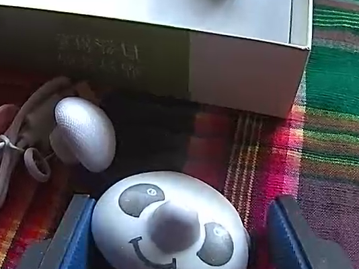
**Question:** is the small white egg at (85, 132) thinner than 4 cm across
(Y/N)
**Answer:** Y

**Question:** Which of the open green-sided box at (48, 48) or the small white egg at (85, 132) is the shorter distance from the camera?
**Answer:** small white egg

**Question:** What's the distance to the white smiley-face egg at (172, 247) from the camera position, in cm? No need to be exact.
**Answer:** 10

